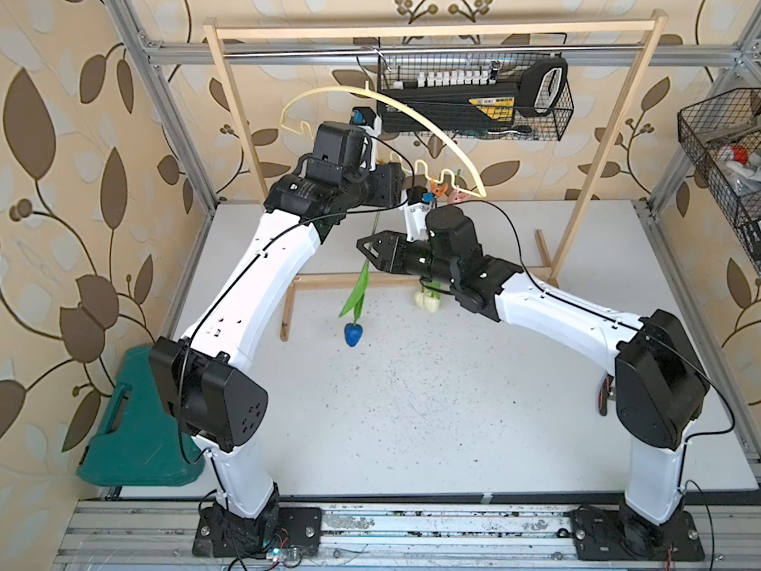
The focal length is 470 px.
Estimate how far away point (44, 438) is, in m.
0.716
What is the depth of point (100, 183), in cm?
84.2
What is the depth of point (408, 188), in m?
0.779
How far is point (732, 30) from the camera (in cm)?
90.8
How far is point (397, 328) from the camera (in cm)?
100.0
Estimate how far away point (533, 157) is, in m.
1.157
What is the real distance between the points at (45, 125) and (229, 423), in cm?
59.0
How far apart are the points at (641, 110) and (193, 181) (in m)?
1.088
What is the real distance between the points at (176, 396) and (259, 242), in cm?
17.9
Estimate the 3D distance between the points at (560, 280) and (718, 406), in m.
0.374
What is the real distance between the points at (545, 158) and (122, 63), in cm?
94.0
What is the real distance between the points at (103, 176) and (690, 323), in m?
1.220
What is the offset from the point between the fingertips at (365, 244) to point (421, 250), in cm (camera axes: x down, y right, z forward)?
1.1, 9.6, -9.2
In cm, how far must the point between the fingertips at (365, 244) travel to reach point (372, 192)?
15.5
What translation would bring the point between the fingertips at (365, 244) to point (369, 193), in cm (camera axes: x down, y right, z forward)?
-7.3, 1.8, -14.4
